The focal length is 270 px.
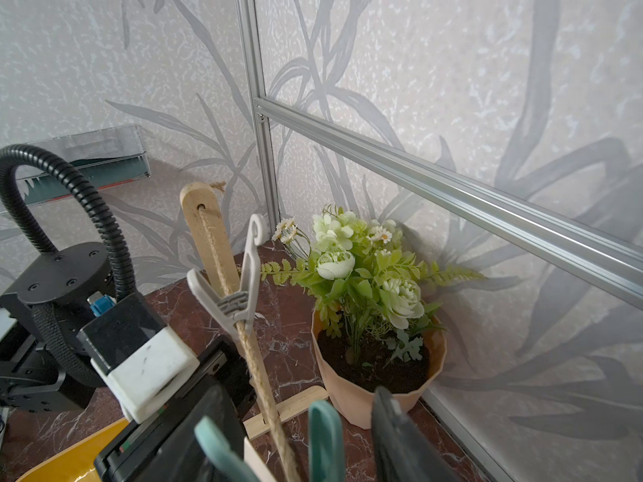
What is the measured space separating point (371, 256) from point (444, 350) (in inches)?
6.63

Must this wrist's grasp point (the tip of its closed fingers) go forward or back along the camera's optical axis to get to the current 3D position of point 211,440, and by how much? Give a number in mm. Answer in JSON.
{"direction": "back", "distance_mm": 22}

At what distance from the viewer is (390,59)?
0.382 meters

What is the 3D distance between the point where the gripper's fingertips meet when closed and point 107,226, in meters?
0.130

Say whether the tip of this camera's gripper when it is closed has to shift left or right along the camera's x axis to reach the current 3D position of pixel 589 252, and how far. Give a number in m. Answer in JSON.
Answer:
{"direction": "right", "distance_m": 0.241}

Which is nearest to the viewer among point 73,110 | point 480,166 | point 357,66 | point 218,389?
point 218,389

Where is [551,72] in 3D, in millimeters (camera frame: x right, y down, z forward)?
(202, -138, 262)

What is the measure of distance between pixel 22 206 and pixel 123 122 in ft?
1.713

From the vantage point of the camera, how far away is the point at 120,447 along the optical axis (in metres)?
0.152

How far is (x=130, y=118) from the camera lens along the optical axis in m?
0.566

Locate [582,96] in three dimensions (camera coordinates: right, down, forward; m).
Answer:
(0.218, -0.114, 0.253)

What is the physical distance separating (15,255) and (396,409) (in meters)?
0.861

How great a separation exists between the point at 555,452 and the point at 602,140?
0.379m

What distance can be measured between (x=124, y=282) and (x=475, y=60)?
1.227 feet

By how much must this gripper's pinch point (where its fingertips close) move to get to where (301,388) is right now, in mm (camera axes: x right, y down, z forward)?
(-34, 226, 447)

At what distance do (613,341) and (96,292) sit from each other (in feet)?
1.506

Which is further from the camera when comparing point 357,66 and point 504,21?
point 357,66

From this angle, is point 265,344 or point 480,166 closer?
point 480,166

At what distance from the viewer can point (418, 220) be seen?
1.463 ft

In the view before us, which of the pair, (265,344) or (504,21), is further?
(265,344)

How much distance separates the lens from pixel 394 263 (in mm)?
324

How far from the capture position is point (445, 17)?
311mm

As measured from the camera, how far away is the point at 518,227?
30.1cm

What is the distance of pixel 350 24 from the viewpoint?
1.349 feet

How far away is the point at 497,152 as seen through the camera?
32.0 centimetres

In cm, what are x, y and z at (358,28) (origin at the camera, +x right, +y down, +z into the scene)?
(5.1, -28.9, 40.4)

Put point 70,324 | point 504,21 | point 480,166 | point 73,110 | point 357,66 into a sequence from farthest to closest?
point 73,110 → point 357,66 → point 480,166 → point 504,21 → point 70,324
